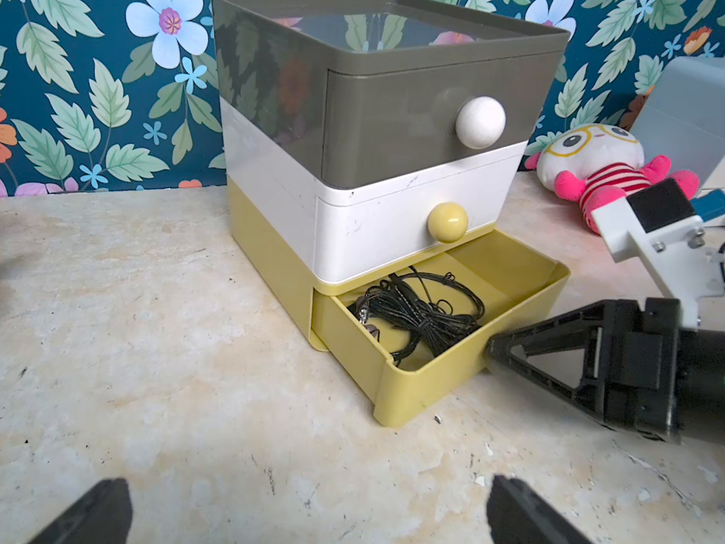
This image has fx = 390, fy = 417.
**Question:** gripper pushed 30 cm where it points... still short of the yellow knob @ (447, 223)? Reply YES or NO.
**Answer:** NO

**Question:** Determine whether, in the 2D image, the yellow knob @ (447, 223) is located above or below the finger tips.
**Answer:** above

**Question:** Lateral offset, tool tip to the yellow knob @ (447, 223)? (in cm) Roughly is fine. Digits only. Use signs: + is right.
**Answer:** +9

